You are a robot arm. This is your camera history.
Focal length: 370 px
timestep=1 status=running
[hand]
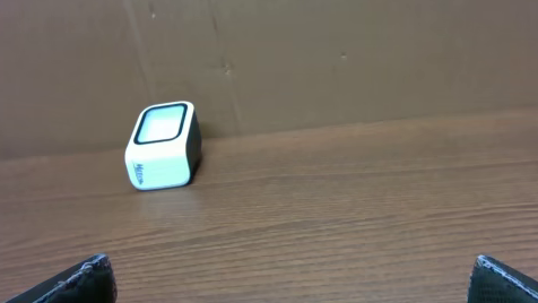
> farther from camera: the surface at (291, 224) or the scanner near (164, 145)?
The scanner near (164, 145)
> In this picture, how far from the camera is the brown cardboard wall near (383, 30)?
54.4 cm
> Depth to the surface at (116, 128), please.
70.3 cm
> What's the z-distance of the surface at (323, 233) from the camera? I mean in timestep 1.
38.8 cm
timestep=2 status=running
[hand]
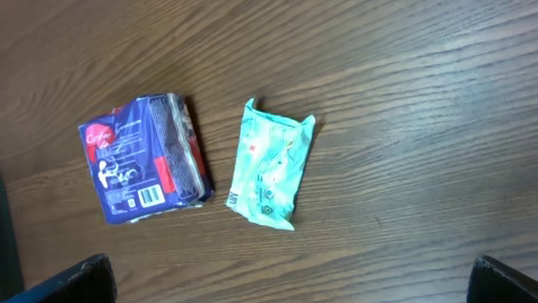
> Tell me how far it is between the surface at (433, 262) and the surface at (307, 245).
11.8 cm
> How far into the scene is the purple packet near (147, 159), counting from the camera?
38.6 cm
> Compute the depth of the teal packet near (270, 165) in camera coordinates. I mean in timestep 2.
34.5 cm
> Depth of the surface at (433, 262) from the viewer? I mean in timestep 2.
30.7 cm
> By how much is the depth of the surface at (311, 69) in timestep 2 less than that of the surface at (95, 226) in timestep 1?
13.4 cm
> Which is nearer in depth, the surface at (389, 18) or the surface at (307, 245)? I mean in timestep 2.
The surface at (389, 18)
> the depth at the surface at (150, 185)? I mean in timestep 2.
38.7 cm
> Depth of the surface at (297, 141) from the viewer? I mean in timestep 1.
60.1 cm
